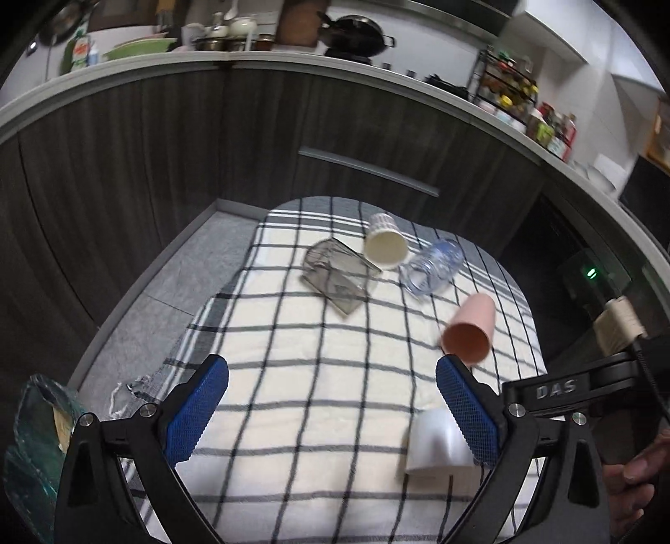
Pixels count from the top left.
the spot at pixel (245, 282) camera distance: 34 centimeters
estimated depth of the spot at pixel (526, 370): 33 centimeters
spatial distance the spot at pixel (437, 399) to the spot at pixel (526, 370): 21 centimeters
